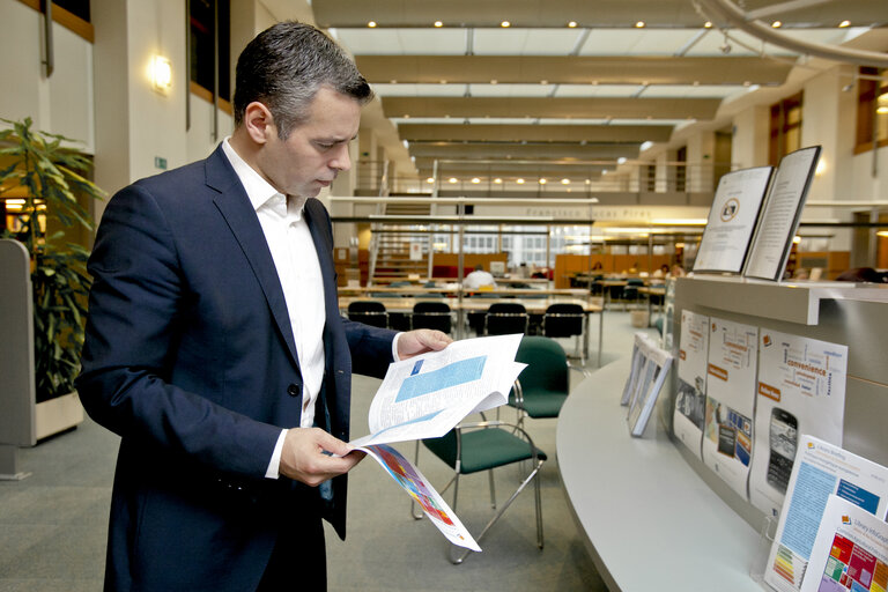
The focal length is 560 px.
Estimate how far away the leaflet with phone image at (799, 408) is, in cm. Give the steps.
Edge pixels: (785, 332), (770, 513)
Actual size ≈ 37.4 cm
Apparent size = √((785 − 770)² + (513 − 332)²) = 182 px
Distance from the camera = focal length × actual size / apparent size = 560 × 37.4 / 182 = 115.1 cm
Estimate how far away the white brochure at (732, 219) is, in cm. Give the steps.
Edge pixels: (750, 167), (717, 273)
Actual size ≈ 34.9 cm
Apparent size = √((750 − 717)² + (273 − 167)²) = 111 px
Distance from the camera = focal length × actual size / apparent size = 560 × 34.9 / 111 = 176.1 cm
